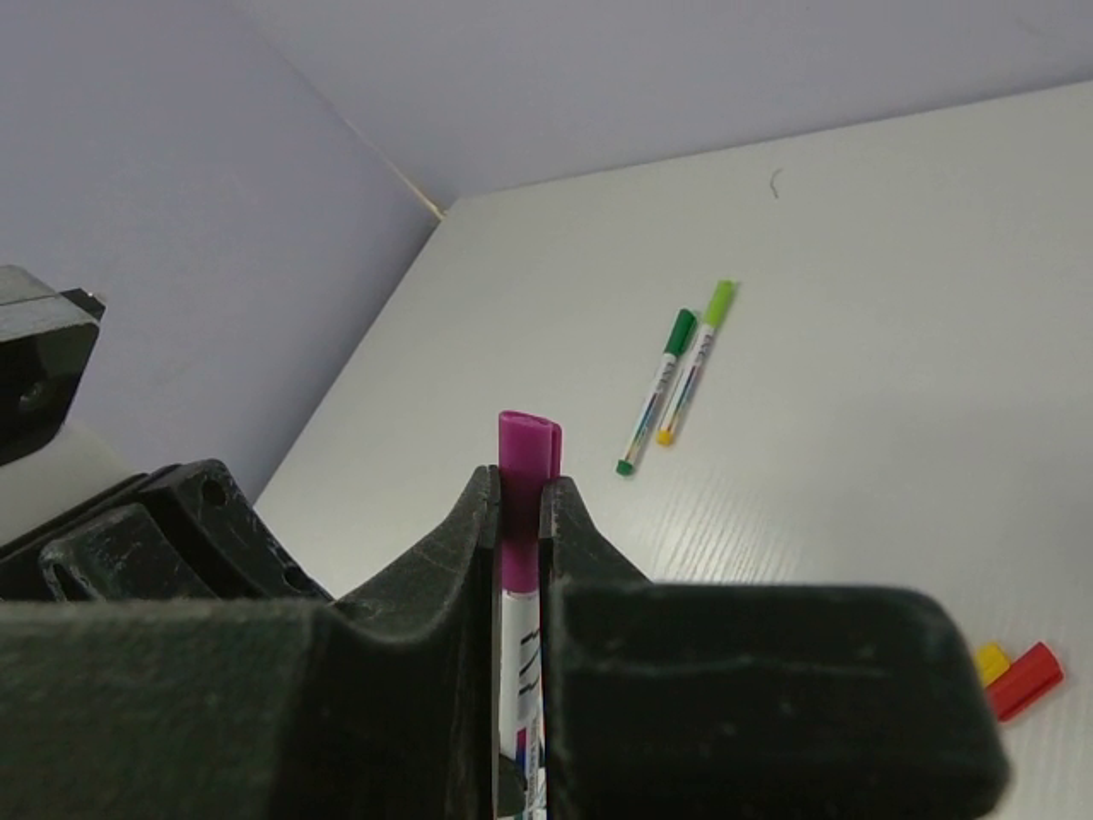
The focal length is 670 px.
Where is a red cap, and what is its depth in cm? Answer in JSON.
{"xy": [1034, 673], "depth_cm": 27.7}
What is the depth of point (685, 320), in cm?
51.1
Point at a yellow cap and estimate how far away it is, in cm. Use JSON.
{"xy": [993, 661], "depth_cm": 28.7}
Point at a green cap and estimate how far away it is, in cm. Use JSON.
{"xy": [685, 323], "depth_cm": 51.0}
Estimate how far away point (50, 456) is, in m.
0.169
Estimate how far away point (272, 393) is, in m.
0.809
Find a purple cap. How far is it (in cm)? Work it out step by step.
Position in the image: (530, 460)
Edge pixels: (530, 415), (530, 591)
Span in the image = 591 - 415 = 176 px
True span ~ 3.9 cm
Distance = focal length * true span / span in the image = 670 * 3.9 / 176 = 14.8 cm
